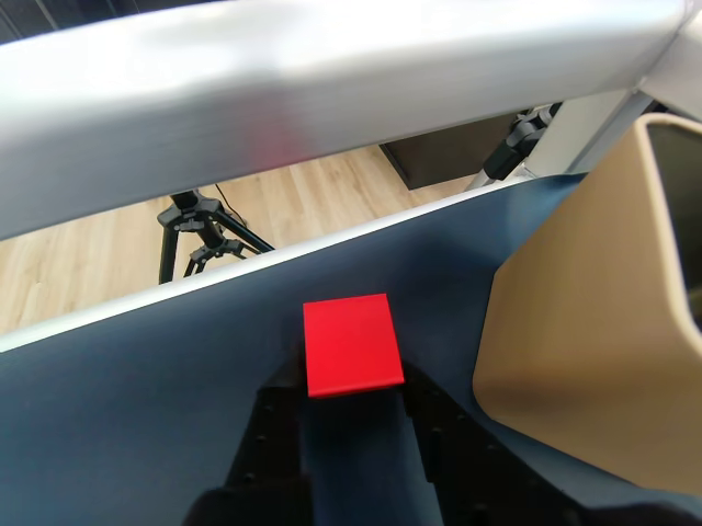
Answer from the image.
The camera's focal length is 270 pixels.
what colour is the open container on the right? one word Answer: tan
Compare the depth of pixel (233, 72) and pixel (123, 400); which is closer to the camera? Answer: pixel (233, 72)
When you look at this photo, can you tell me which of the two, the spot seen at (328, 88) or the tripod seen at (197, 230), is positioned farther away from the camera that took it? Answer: tripod
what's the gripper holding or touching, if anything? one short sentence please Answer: it has a red block between its fingers.
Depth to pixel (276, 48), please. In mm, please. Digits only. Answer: 67
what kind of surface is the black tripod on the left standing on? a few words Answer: a light wood floor
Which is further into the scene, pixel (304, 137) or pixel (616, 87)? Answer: pixel (616, 87)
